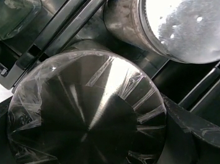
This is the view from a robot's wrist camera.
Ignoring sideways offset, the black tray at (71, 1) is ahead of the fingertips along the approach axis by 69 millimeters.
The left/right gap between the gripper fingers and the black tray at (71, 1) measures 16 millimeters to the left.
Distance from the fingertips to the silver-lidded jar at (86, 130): 48 millimeters.
